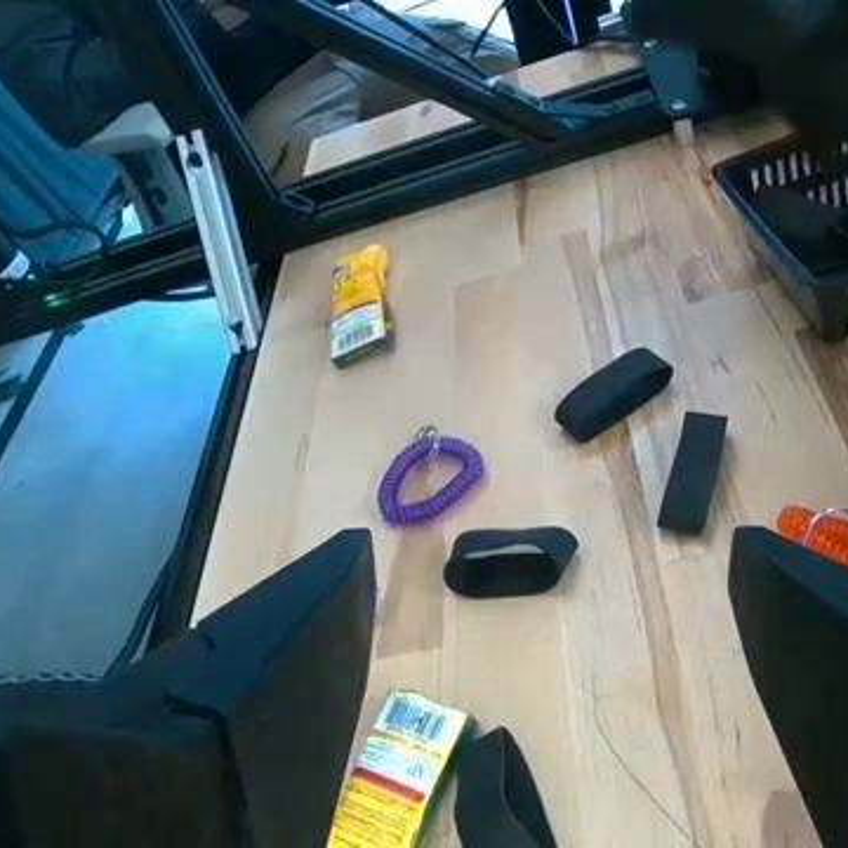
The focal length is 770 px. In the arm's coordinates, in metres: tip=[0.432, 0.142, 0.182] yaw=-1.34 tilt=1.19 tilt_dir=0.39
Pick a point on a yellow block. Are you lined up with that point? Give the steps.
Yellow block: at (399, 766)
Where the gripper would land if lowered vertically: below the image
Gap right in the image ~ -0.111 m
Gap up in the image ~ 0.045 m
Image right, in the arm's axes = (cos(yaw), sin(yaw)) = (cos(-1.34), sin(-1.34)) = (0.229, -0.973)
Image up, in the arm's axes = (-sin(yaw), cos(yaw)) = (0.973, 0.229)
Move = gap right * image right + gap up * image up = -0.111 * (0.229, -0.973) + 0.045 * (0.973, 0.229) = (0.018, 0.118) m
New position = tip + move = (0.432, 0.142) + (0.018, 0.118) = (0.450, 0.260) m
Length of the move = sqrt(0.018**2 + 0.118**2) = 0.119 m
Lined up (within 0.02 m)? 0.119 >= 0.02, so no
